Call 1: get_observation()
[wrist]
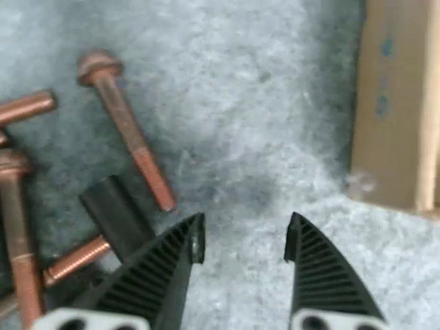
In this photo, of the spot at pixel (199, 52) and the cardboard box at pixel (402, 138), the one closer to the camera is the cardboard box at pixel (402, 138).
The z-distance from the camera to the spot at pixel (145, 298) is 8.3 centimeters.
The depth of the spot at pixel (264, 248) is 13.9 centimeters.
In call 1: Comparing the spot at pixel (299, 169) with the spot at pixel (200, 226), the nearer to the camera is the spot at pixel (200, 226).
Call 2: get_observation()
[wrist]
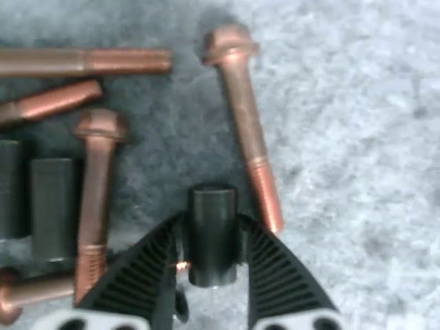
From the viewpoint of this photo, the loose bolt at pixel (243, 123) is 10.5 centimeters away.
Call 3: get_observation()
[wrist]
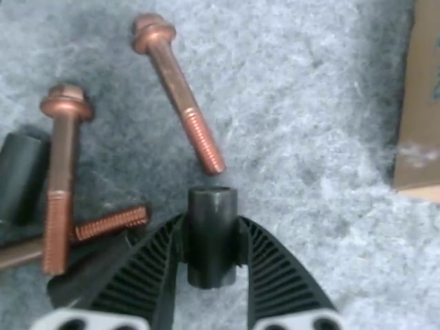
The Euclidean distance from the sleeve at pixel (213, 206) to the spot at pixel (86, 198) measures 5.8 centimeters.
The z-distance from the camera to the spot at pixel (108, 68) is 14.2 centimeters.
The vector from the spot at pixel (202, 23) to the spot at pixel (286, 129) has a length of 6.5 centimeters.
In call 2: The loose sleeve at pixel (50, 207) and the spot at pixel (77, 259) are 2.0 centimeters apart.
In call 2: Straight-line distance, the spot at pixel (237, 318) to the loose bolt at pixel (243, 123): 7.6 centimeters.
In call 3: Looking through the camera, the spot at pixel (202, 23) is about 14.9 centimeters away.
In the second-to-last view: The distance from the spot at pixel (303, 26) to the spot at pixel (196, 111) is 4.9 centimeters.
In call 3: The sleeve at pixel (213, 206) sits 11.0 centimeters from the camera.
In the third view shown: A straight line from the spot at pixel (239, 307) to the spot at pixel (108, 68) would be 11.9 centimeters long.
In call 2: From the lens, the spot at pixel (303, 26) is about 11.1 centimeters away.
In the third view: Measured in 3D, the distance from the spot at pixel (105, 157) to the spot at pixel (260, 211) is 7.1 centimeters.
